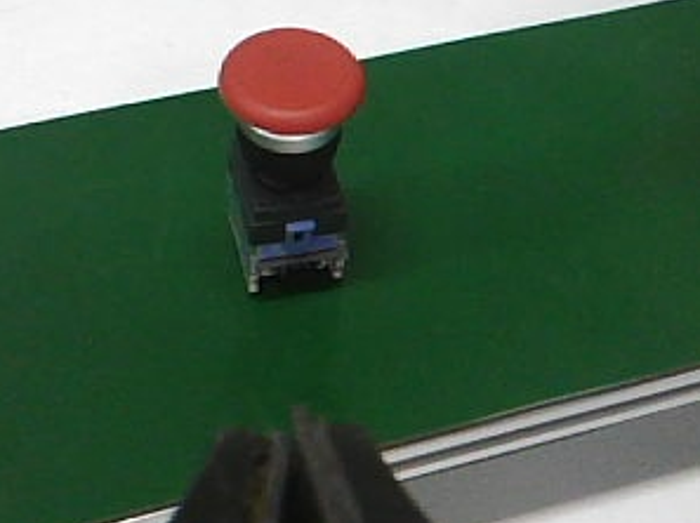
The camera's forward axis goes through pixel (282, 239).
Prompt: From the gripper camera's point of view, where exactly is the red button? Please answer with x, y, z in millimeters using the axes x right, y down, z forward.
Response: 1, -39, 282

